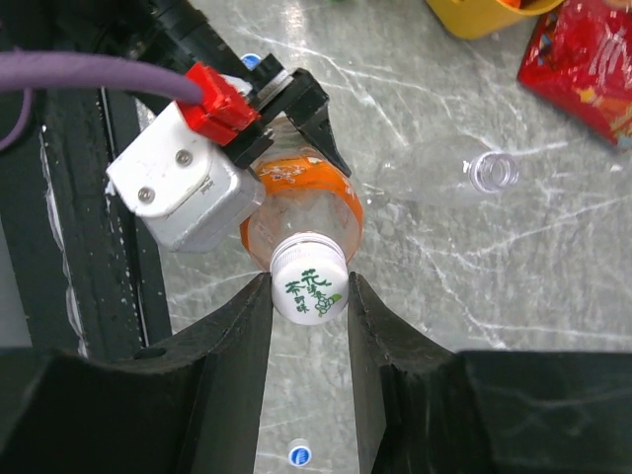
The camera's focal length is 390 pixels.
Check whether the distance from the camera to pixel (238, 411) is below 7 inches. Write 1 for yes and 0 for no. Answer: 1
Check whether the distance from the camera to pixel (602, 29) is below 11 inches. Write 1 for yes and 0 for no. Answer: 0
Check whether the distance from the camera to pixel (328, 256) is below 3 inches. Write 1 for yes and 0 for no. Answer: 0
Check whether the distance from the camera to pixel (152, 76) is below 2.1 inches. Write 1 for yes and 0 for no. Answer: 0
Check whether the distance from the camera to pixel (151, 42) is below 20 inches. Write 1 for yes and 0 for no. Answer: 1
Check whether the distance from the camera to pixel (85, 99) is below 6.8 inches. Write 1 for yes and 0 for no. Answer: 0
